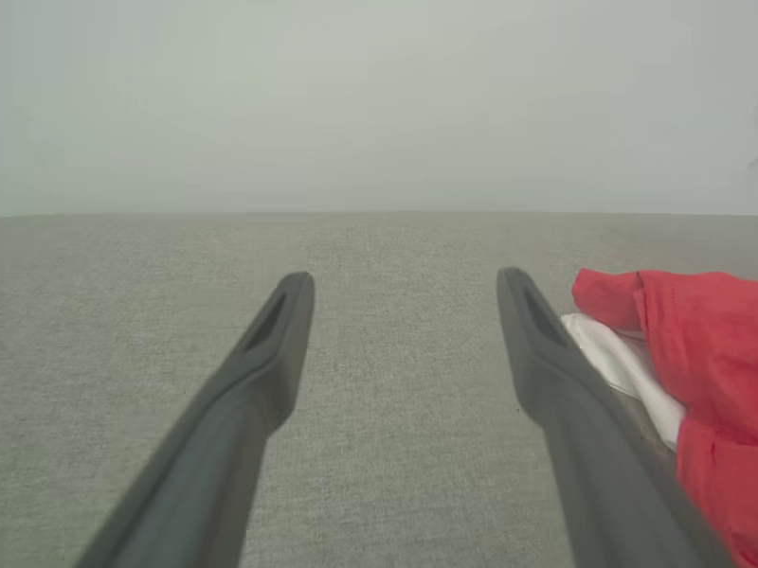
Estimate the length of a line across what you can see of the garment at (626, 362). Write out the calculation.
Actual size ~ 8.2 cm
Edges: (586, 315), (679, 423)
Size in pixels = sqrt((679 - 586)**2 + (423 - 315)**2) = 143 px
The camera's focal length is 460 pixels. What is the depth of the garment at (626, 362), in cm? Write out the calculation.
Depth = focal length * actual size / size in pixels = 460 * 8.2 / 143 = 26.4 cm
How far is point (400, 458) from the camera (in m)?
0.222
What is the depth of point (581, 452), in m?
0.064
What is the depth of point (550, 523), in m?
0.205
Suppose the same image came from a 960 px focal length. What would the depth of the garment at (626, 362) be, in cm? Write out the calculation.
Depth = focal length * actual size / size in pixels = 960 * 8.2 / 143 = 55.0 cm
